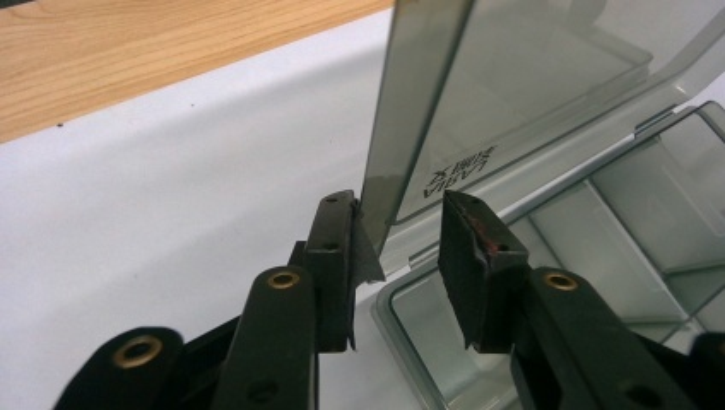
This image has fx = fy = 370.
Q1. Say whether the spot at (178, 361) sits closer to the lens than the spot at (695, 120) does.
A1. Yes.

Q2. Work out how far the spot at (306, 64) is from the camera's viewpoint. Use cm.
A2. 20.0 centimetres.

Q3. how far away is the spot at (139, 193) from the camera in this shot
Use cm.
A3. 16.3 centimetres.

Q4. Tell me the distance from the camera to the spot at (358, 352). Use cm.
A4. 15.5 centimetres.

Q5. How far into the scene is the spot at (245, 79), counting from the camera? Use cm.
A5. 19.1 centimetres.

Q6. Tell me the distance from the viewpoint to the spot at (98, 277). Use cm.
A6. 14.9 centimetres.

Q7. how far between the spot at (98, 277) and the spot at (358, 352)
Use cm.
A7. 11.0 centimetres.

